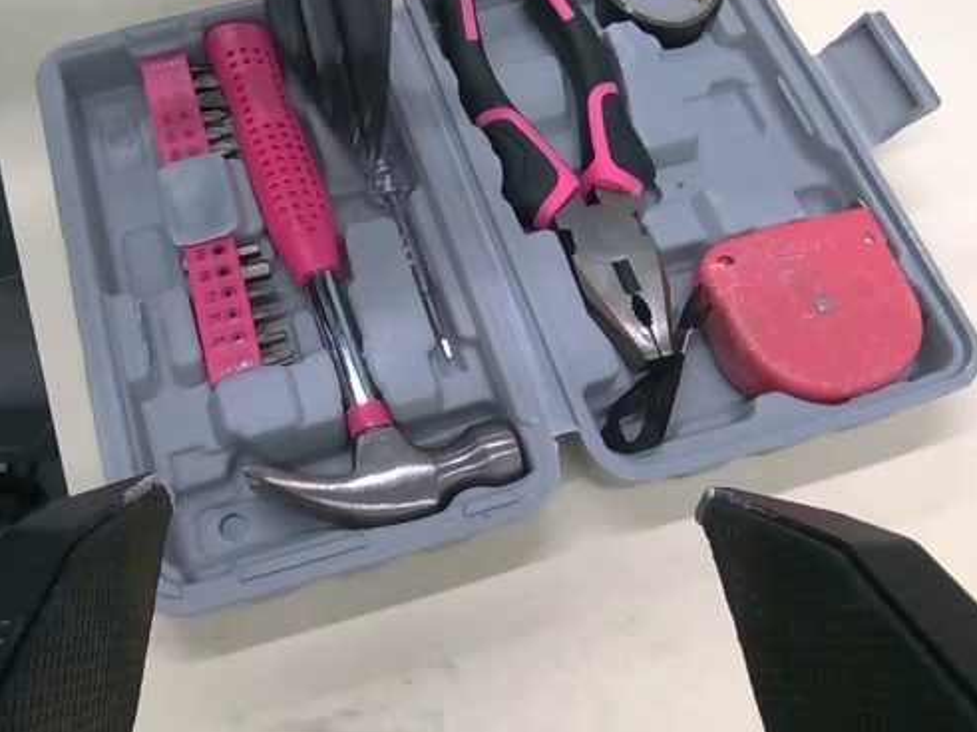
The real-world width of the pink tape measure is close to 6 centimetres.
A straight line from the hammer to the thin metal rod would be 4 centimetres long.
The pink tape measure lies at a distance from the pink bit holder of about 17 centimetres.
